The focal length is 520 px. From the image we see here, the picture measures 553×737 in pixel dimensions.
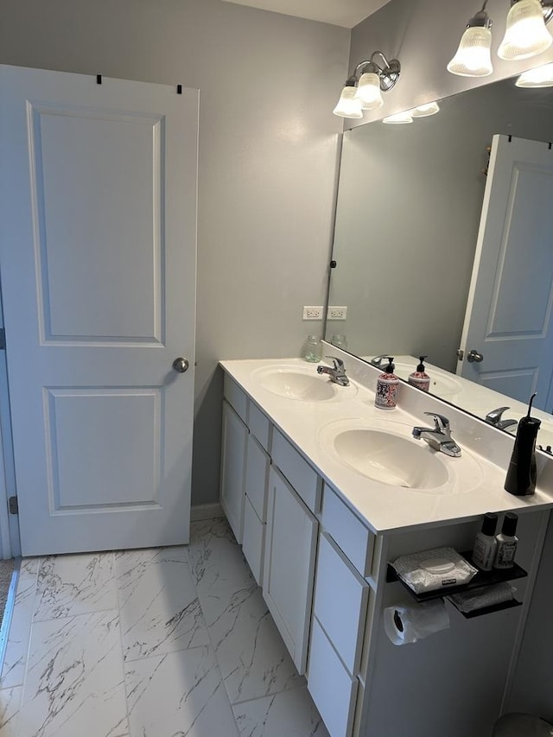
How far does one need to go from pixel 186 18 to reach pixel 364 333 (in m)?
1.58

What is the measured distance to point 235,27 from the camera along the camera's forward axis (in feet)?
7.56

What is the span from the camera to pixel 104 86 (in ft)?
6.68

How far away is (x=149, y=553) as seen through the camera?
2.53m

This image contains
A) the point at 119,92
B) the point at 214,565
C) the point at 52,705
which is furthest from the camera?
the point at 214,565

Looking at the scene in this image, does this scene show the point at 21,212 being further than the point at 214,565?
No

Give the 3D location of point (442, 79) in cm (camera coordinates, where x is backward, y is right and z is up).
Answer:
(-190, 61, 105)

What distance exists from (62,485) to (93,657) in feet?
2.55

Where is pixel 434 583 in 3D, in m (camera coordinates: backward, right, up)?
(-1.23, 0.37, -0.51)

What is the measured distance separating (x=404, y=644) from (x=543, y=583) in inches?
20.0

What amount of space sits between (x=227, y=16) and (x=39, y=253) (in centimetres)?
132

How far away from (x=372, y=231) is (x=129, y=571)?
1930 mm

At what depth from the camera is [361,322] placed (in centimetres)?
253

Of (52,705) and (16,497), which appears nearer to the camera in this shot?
(52,705)

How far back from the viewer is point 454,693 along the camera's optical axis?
4.92 feet

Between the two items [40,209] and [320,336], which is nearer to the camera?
[40,209]

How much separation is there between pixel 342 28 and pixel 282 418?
1.88 meters

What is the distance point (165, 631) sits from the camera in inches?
80.4

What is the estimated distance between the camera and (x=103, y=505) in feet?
8.08

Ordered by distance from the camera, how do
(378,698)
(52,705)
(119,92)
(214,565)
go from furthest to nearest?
(214,565) → (119,92) → (52,705) → (378,698)

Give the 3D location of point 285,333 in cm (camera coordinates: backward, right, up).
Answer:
(-270, 5, 18)

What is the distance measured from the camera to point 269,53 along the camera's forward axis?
2.37 meters

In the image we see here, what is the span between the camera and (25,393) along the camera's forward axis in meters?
2.24
